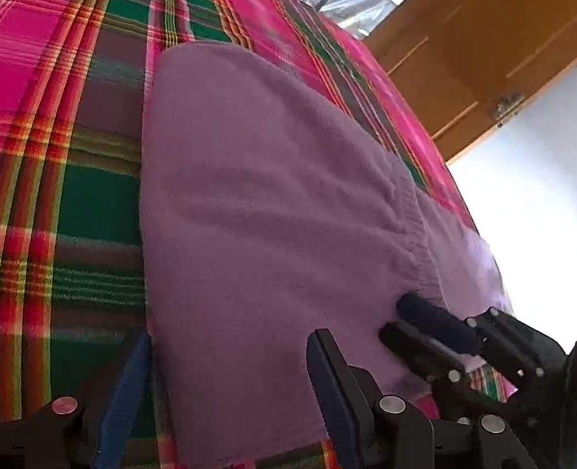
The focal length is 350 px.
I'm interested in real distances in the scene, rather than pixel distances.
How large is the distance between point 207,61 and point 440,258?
256 mm

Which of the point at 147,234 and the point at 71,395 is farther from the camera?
the point at 147,234

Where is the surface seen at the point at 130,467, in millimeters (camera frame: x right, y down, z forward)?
(-50, 79, 91)

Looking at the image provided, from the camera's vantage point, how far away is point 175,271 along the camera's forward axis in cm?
12.6

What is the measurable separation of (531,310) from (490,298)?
124.8cm

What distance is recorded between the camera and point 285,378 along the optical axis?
133 millimetres

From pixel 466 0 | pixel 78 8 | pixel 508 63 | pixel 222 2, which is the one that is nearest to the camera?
pixel 78 8

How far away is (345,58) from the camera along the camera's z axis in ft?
1.744

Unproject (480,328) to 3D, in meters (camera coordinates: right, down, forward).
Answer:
(0.122, 0.056, 0.192)

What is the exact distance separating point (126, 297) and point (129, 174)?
61 millimetres

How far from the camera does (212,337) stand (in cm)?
12.2

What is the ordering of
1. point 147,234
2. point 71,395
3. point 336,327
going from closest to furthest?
point 71,395 → point 147,234 → point 336,327

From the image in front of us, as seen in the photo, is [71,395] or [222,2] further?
[222,2]

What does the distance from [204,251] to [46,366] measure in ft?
0.242

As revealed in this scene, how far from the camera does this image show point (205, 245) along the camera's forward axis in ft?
0.447

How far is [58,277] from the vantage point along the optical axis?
0.108 metres

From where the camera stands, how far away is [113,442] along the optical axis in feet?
0.216

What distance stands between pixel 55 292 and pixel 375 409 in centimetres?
11.1

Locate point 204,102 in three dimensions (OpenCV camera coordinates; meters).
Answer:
(-0.041, -0.068, 0.168)

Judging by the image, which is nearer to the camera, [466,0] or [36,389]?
[36,389]

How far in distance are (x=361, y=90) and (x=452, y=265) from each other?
0.278 m

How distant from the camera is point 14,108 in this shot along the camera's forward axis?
0.403 ft

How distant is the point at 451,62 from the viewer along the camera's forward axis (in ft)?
4.767
